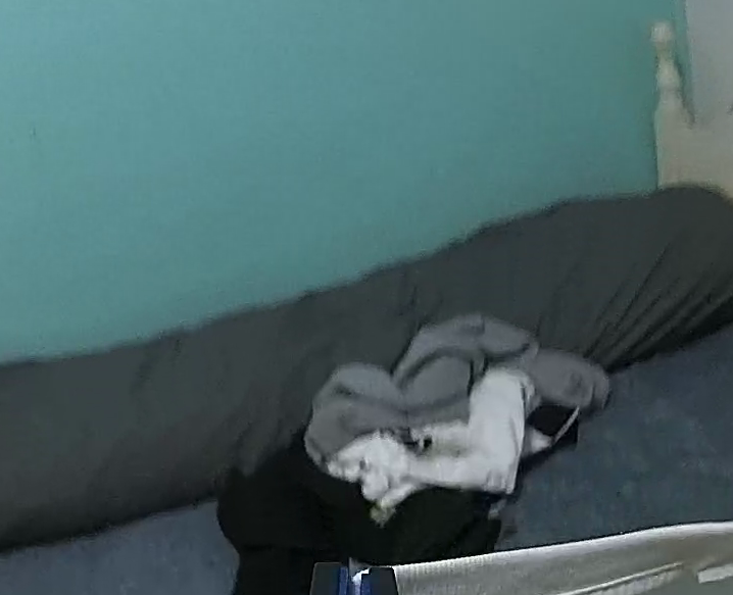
The spot at pixel <100, 485> appears at a camera distance of 811 millimetres.
Of the spot at pixel <594, 140> and the spot at pixel <66, 128>, the more remote from the camera is the spot at pixel <594, 140>.
From the viewpoint of this photo, the spot at pixel <446, 81> is 1202 millimetres away.
